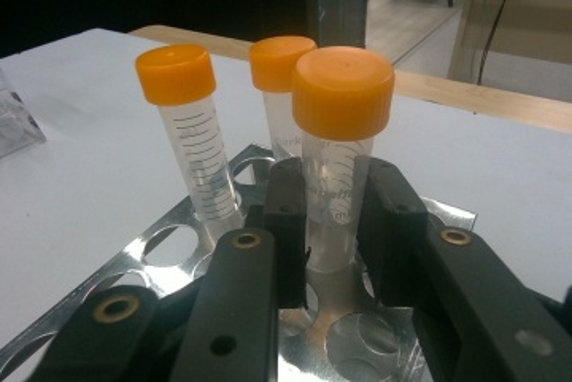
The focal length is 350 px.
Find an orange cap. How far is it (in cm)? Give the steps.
Pixel: (173, 67)
Edges: (140, 81), (212, 67)
Apparent size = √((212 - 140)² + (81 - 67)²) = 73 px
Physical size ≈ 2.0 cm
Distance = focal length × physical size / apparent size = 350 × 2.0 / 73 = 9.6 cm
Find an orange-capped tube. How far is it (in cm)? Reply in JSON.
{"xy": [345, 77], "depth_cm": 5.9}
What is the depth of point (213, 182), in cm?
11.7
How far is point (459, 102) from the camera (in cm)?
37.0
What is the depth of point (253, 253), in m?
0.07
